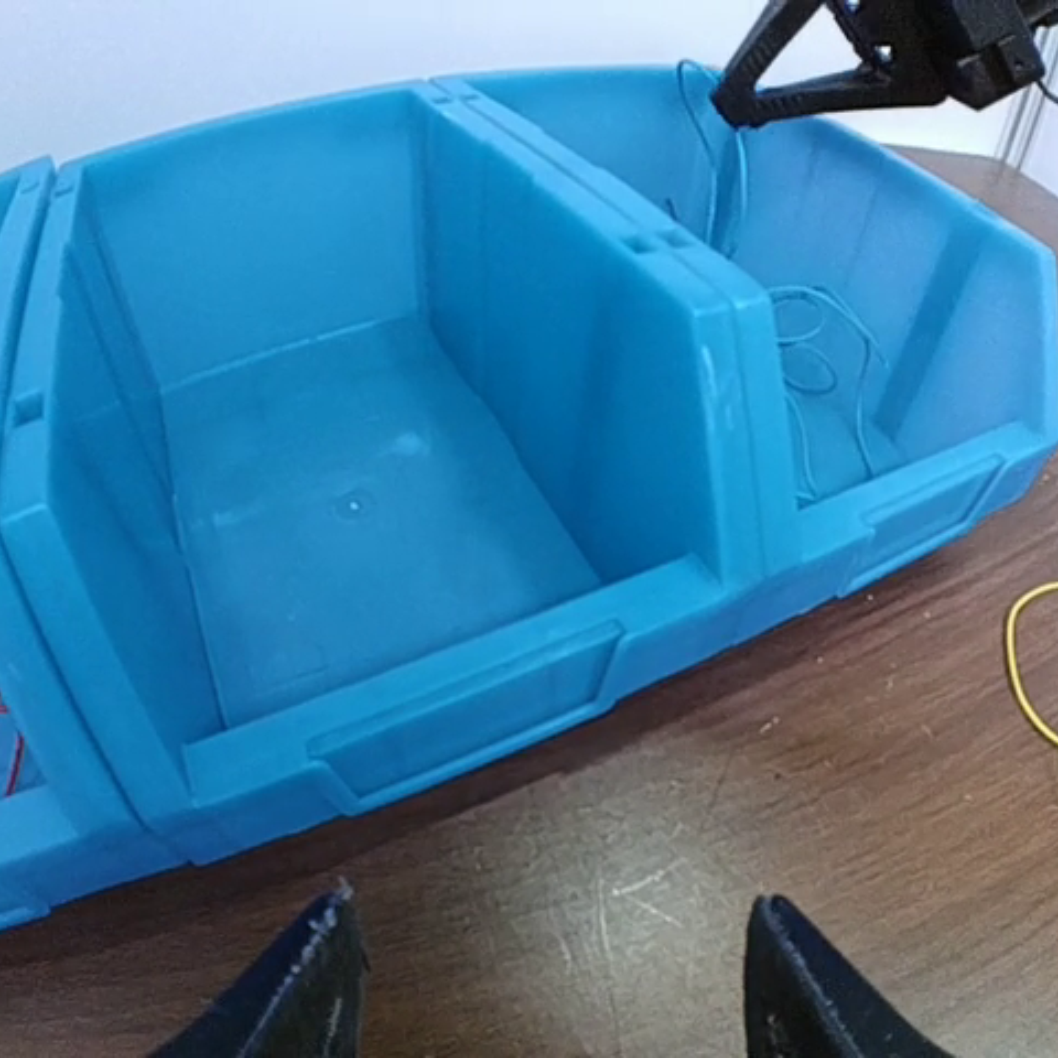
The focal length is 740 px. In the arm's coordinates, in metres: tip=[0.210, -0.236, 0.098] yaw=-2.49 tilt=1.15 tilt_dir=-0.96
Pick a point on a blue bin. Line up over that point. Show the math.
Blue bin: pixel (704, 287)
Where the gripper would land: (524, 1005)
Offset right in the picture ≈ 0.032 m
Offset up in the picture ≈ 0.126 m
Picture right, in the arm's axes = (cos(yaw), sin(yaw)) = (cos(-2.49), sin(-2.49)) = (-0.795, -0.606)
Picture up, in the arm's axes = (-sin(yaw), cos(yaw)) = (0.606, -0.795)
Move = offset right × picture right + offset up × picture up = 0.032 × (-0.795, -0.606) + 0.126 × (0.606, -0.795) = (0.051, -0.120) m
New position = tip + move = (0.210, -0.236) + (0.051, -0.120) = (0.261, -0.356) m
Distance to move = √(0.051² + (-0.120)²) = 0.130 m
Already lined up (within 0.02 m)? 0.130 ≥ 0.02, so no
